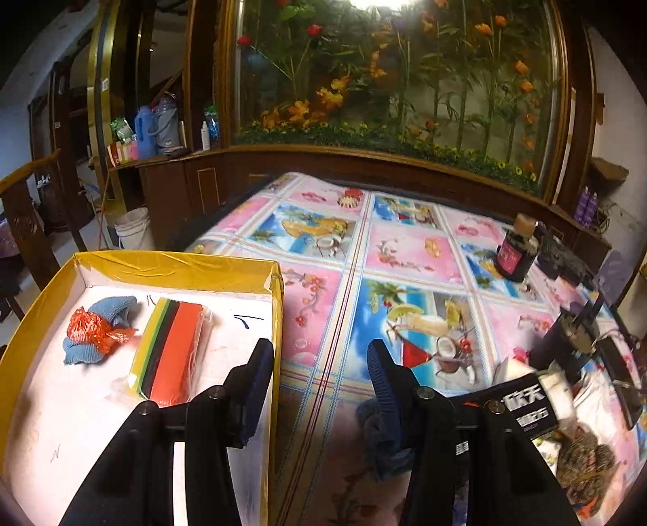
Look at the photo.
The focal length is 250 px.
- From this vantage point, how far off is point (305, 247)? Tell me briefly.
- 317 millimetres or so.
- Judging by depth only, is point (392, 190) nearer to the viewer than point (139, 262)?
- No.
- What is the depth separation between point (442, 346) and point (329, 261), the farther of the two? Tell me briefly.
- Estimated 93 millimetres.
